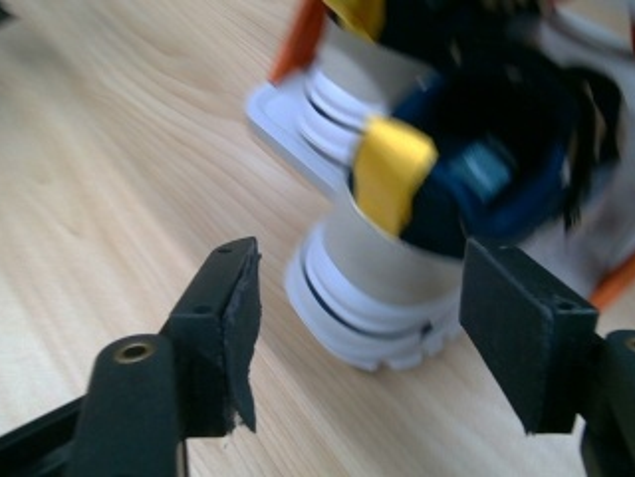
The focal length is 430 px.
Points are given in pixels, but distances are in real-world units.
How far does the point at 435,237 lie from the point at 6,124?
30.1 cm

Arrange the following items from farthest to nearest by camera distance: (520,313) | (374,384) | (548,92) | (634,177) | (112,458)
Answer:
(634,177), (374,384), (548,92), (520,313), (112,458)

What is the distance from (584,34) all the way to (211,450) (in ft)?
1.284

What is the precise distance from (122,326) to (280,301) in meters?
0.082

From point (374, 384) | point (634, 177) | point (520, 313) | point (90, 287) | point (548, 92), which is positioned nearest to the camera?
point (520, 313)

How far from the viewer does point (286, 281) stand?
0.764 feet

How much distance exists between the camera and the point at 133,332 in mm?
220

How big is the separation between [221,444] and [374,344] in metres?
0.083

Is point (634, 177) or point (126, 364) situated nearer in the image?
point (126, 364)

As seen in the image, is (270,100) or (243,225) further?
(270,100)

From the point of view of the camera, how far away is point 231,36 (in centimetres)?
34.4

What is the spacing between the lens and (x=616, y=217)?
0.815 ft

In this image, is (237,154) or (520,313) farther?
(237,154)

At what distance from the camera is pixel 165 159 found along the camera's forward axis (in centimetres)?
27.8

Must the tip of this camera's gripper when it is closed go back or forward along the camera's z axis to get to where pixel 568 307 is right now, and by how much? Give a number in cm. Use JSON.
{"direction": "back", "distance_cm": 4.4}

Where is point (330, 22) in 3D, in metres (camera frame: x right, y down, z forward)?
(0.007, -0.115, 0.230)

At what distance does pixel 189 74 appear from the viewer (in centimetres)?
32.1

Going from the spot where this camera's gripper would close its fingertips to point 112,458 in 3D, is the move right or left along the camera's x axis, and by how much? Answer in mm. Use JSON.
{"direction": "left", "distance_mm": 33}

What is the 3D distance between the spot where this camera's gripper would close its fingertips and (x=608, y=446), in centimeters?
6.4

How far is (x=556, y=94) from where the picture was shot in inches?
5.89

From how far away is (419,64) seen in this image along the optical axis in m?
0.211

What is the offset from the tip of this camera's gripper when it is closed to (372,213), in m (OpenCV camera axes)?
(0.009, -0.015, 0.042)

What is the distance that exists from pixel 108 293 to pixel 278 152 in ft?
0.430

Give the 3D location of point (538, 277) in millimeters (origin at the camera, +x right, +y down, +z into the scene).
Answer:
(40, 7, 77)

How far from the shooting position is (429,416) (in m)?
0.202

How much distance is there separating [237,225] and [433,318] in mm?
126

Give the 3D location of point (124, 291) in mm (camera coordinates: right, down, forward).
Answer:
(-103, 28, 232)
